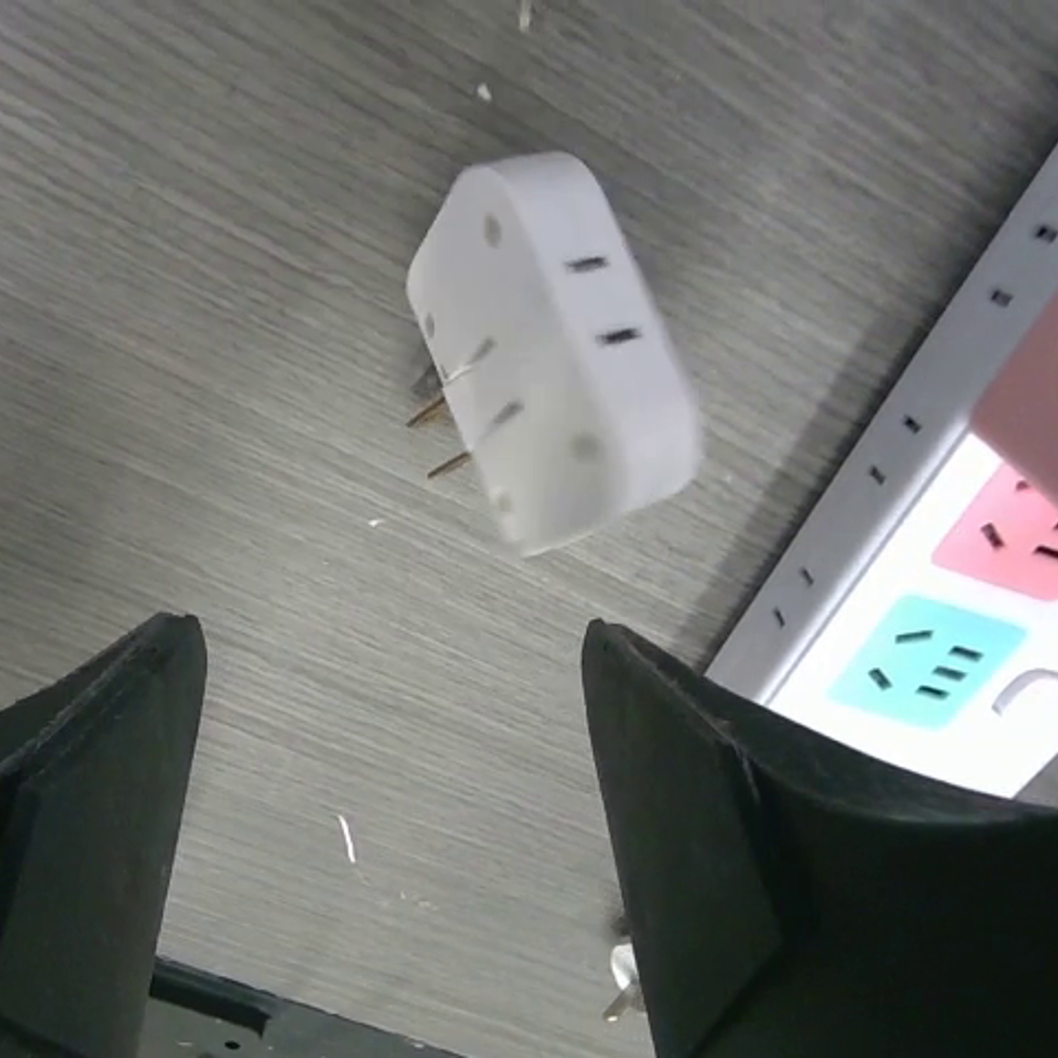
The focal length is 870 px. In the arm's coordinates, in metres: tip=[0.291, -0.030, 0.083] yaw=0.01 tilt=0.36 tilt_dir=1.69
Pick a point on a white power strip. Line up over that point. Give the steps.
White power strip: at (854, 596)
Going straight down, the gripper lands at: (407, 461)
Offset right in the image ~ 0.100 m
Offset up in the image ~ -0.015 m
Image right, in the arm's axes = (cos(yaw), sin(yaw)) = (cos(0.01), sin(0.01)) = (1.000, 0.010)
Image up, in the arm's axes = (-sin(yaw), cos(yaw)) = (-0.010, 1.000)
Move = offset right * image right + offset up * image up = 0.100 * (1.000, 0.010) + (-0.015) * (-0.010, 1.000) = (0.100, -0.014) m
Target = tip + move = (0.291, -0.030) + (0.100, -0.014) = (0.391, -0.044) m
Distance to move = sqrt(0.100**2 + (-0.014)**2) = 0.101 m
Lined up before moving (within 0.02 m)? 0.101 >= 0.02, so no
